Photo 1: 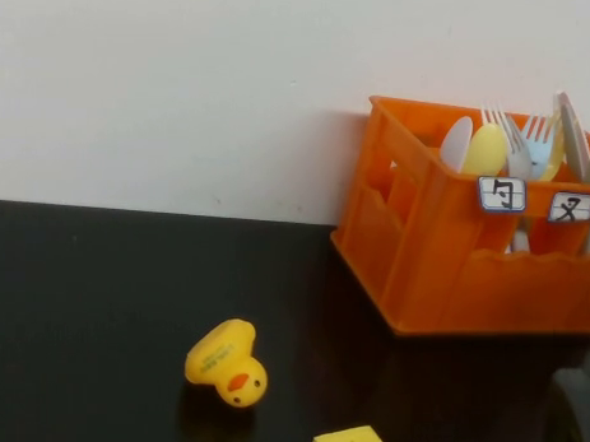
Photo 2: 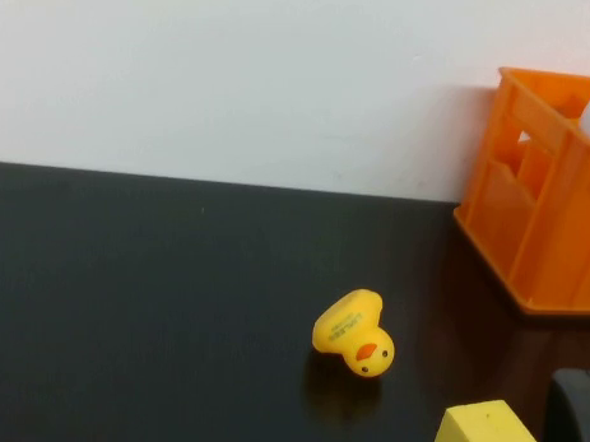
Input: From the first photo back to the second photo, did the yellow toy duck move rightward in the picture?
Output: Yes
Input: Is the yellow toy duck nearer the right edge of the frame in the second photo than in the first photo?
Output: Yes
